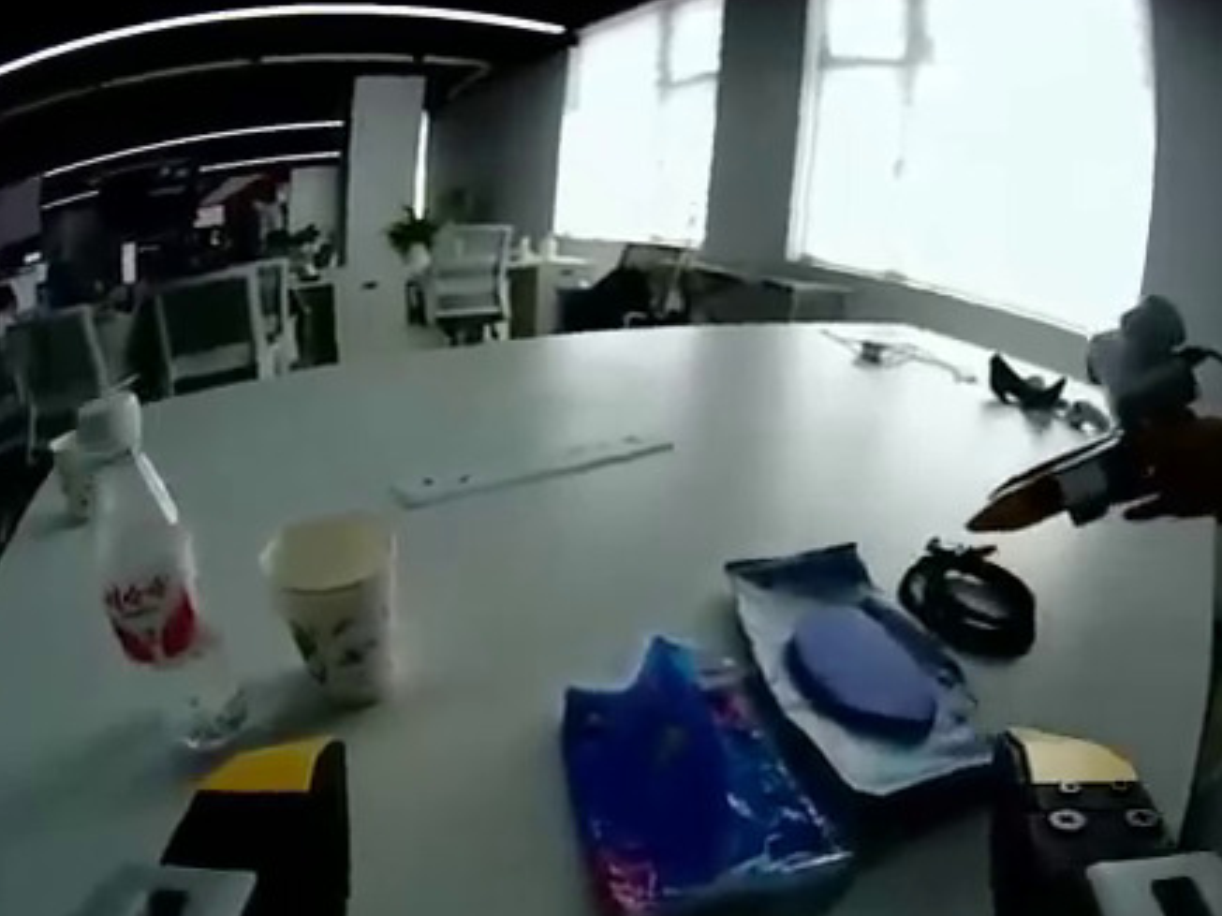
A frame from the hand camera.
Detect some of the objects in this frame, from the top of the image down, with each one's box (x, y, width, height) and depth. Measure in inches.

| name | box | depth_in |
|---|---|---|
| green potted plant | [385, 205, 56, 68] | 123.3 |
| office chair | [424, 225, 87, 118] | 119.6 |
| office chair | [562, 244, 129, 88] | 105.7 |
| office chair | [155, 267, 115, 126] | 64.2 |
| white power strip | [393, 436, 281, 73] | 19.6 |
| paper cup | [261, 514, 132, 191] | 11.2 |
| coiled black cable | [899, 539, 138, 118] | 15.3 |
| blue plastic snack bag | [725, 545, 267, 253] | 14.7 |
| blue oval object | [787, 604, 154, 138] | 12.3 |

